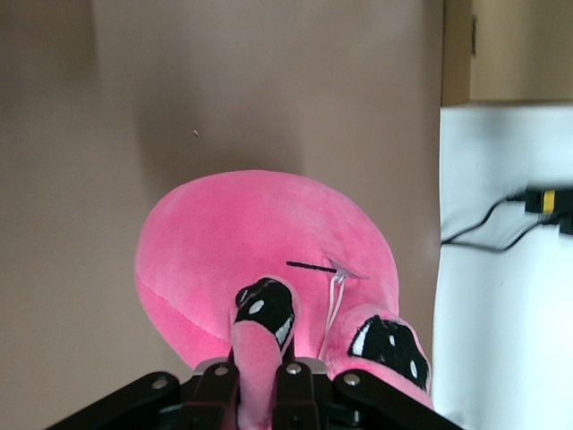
At which pixel can you see the toy, and how far away, in inches? If something is missing from the image, reply "N/A".
Answer:
(243,232), 8 in
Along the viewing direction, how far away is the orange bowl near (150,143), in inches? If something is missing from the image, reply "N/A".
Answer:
N/A
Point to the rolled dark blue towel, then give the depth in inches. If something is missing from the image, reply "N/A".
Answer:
N/A
